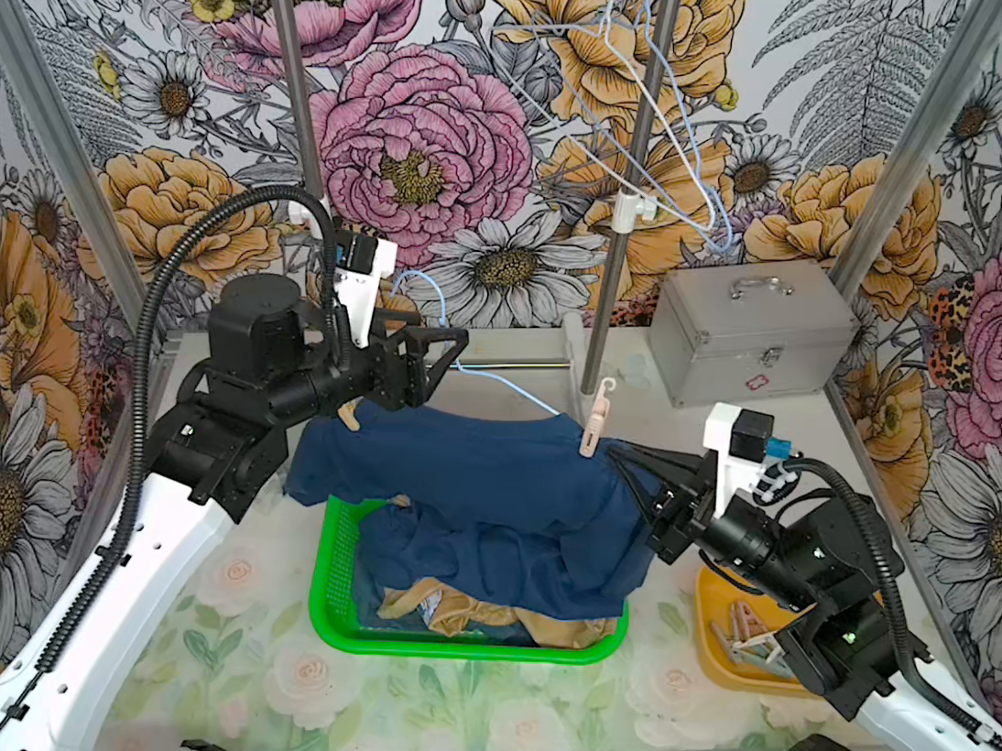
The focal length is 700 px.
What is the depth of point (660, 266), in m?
1.174
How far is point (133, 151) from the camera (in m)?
1.007
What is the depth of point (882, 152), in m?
1.015
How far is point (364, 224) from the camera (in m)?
1.106
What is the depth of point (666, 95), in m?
0.952
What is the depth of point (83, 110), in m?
0.959
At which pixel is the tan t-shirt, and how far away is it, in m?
(448, 614), 0.804 m
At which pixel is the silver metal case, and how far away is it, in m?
(767, 343), 1.049 m
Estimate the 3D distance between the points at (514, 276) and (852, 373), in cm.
59.5
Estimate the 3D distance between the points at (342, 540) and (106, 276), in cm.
60.9
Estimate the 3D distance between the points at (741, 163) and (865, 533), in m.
0.753
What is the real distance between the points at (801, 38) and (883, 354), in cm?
49.9
